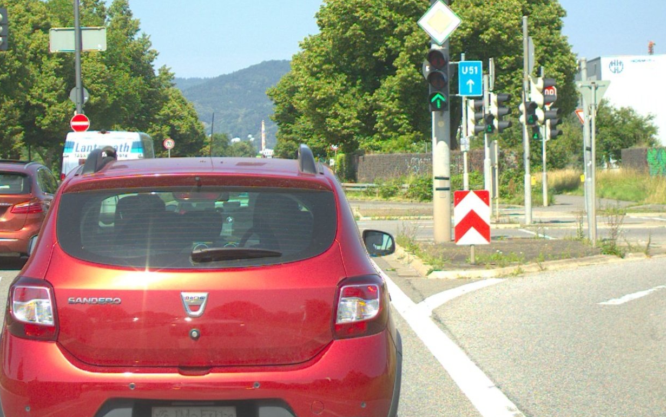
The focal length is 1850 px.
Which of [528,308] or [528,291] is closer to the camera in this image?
[528,308]

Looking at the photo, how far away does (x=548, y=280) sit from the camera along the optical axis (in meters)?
24.1

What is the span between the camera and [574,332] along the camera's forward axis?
671 inches

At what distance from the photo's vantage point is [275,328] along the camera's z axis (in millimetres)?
7309

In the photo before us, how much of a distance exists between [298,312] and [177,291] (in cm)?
49

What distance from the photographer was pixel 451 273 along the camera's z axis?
24.9 metres

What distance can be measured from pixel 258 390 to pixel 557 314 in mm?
11930

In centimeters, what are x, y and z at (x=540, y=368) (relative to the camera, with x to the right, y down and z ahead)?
(156, 119, 1400)

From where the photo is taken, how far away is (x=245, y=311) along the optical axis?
23.9 feet

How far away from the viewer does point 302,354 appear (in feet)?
24.2

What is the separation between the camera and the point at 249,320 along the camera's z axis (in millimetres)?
7312

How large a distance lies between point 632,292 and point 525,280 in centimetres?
223

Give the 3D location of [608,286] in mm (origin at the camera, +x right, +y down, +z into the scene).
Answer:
(3414, 964, 23111)

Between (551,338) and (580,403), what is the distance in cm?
464

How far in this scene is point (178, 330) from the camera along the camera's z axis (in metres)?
7.26

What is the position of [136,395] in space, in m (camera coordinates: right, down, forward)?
(-0.77, 0.72, 7.22)

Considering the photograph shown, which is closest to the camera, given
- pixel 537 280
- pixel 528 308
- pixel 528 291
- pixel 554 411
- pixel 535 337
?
pixel 554 411

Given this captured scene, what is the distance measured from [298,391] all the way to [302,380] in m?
0.04

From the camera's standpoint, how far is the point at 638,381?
13126 mm

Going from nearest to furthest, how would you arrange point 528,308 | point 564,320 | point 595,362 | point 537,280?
1. point 595,362
2. point 564,320
3. point 528,308
4. point 537,280

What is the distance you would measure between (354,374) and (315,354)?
0.17 m

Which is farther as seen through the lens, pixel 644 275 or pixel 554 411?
pixel 644 275

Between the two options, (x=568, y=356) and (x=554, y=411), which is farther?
(x=568, y=356)
